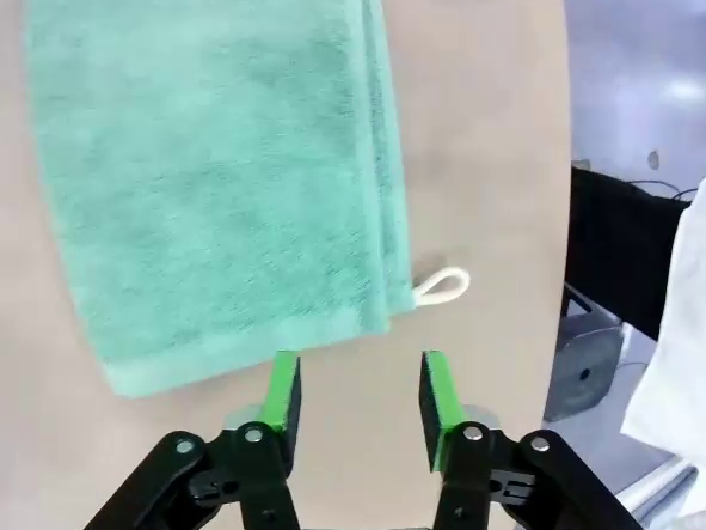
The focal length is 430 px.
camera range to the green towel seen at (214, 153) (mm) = 195
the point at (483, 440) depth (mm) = 96
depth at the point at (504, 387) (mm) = 294
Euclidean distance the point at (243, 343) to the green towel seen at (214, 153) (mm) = 101
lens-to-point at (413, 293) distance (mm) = 247
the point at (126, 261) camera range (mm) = 199
